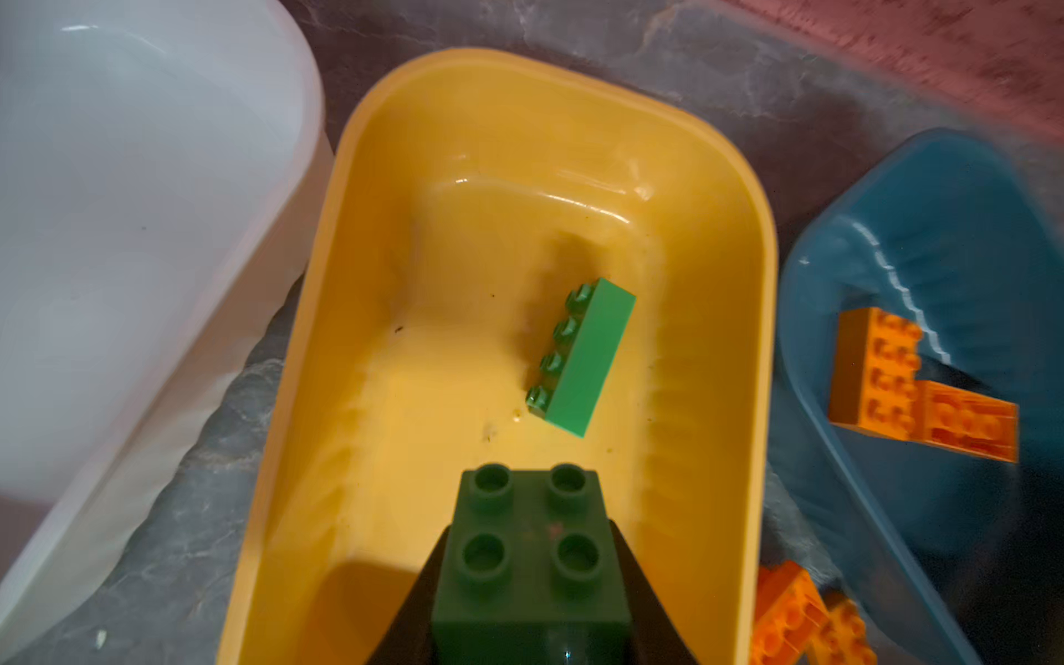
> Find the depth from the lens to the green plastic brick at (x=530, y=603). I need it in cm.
6.1cm
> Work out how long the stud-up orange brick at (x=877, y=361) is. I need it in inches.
2.5in
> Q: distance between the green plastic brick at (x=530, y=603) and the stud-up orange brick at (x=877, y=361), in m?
0.241m
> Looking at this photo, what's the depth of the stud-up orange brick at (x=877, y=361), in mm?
205mm
